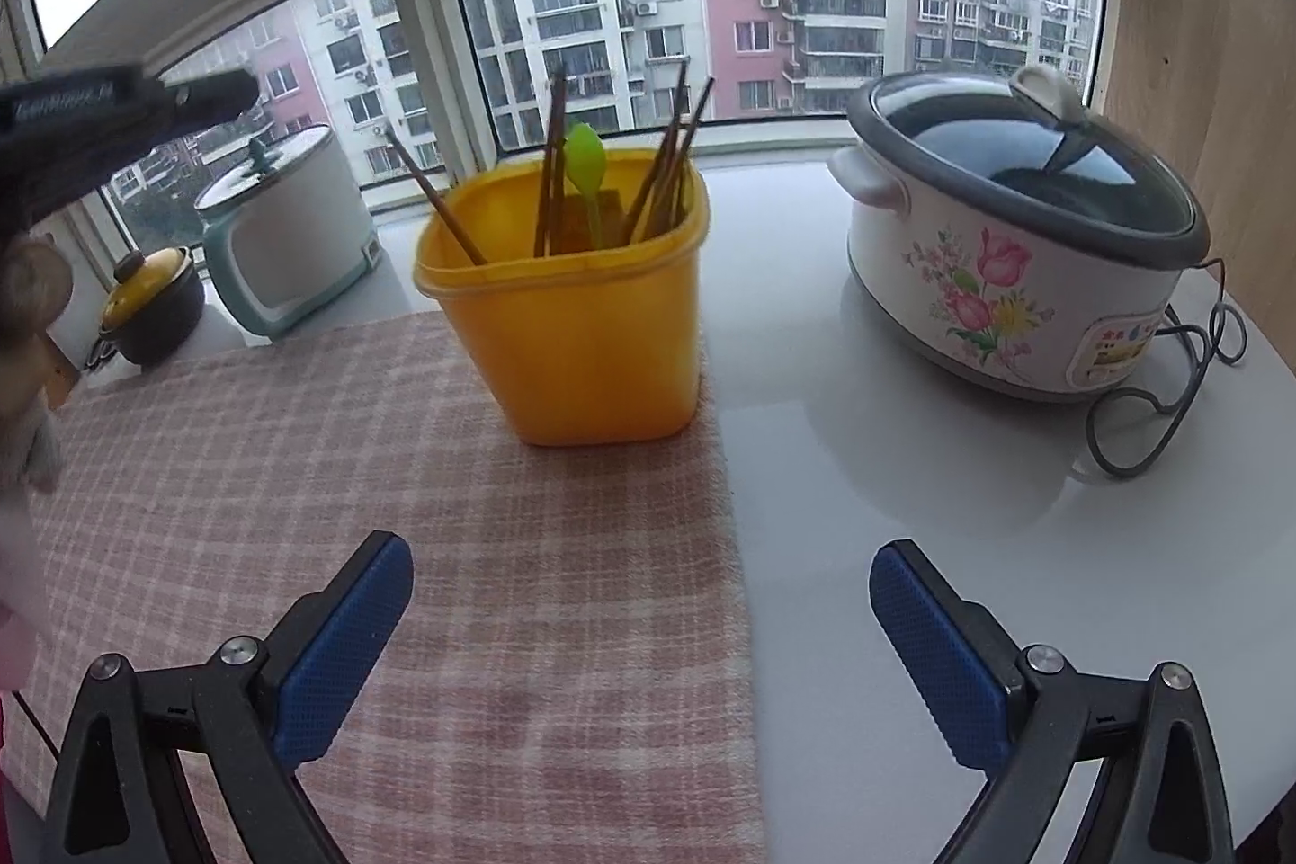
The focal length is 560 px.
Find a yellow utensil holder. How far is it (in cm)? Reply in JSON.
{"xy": [585, 344], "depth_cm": 26.3}
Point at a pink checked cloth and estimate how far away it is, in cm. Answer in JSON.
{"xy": [544, 746], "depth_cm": 21.2}
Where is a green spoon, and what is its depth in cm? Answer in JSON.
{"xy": [585, 154], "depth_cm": 29.6}
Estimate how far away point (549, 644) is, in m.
0.252
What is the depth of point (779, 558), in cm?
26.9
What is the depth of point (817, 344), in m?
0.371
